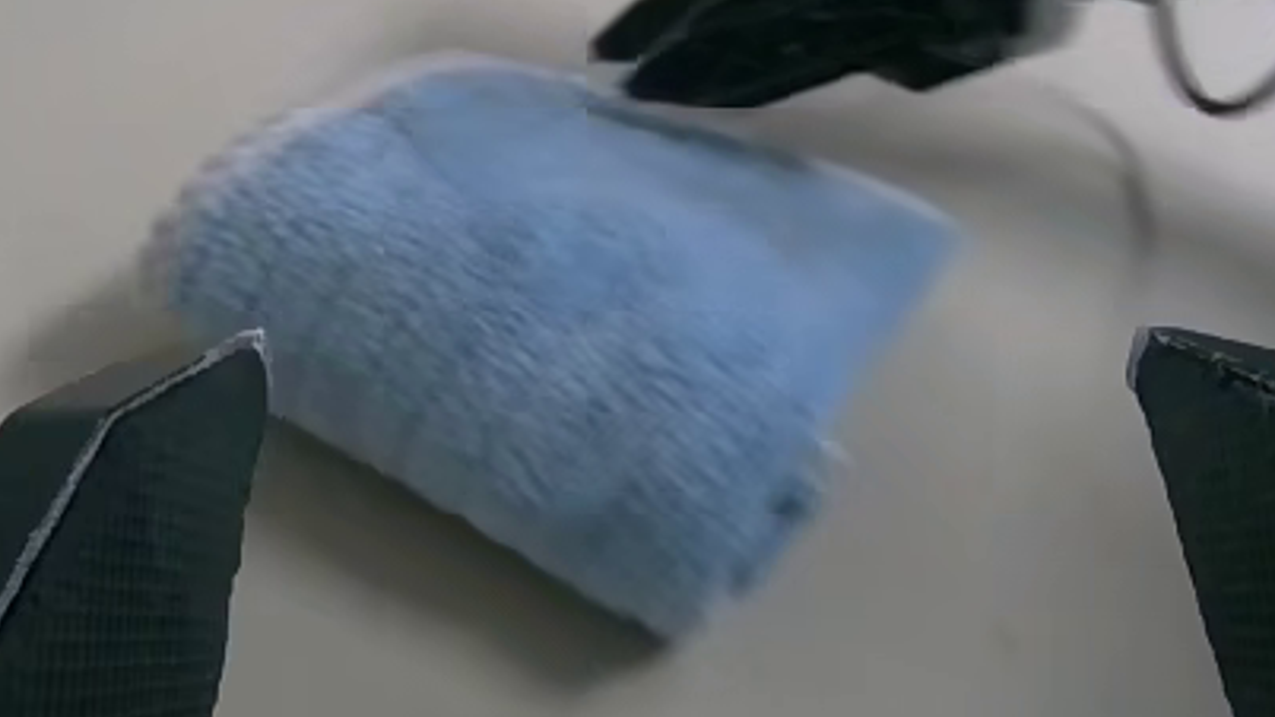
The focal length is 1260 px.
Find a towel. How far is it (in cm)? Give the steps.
Pixel: (581, 315)
Endpoints: (250, 136), (826, 438)
Size in pixels = √((826 − 250)² + (438 − 136)²) = 650 px
Real size ≈ 11.8 cm
Distance = focal length × real size / size in pixels = 1260 × 11.8 / 650 = 22.9 cm
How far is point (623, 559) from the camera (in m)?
0.203
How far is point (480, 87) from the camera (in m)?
0.274
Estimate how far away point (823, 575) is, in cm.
24.0
